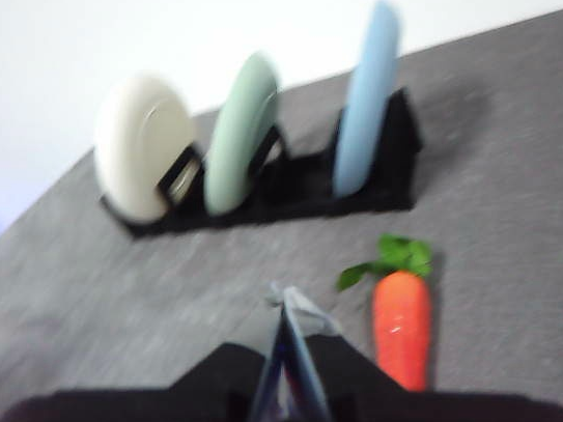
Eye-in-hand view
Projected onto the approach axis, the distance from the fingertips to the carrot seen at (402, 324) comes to 16.9 cm.
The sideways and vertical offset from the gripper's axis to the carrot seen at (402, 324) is 8.6 cm to the right and 12.7 cm down.
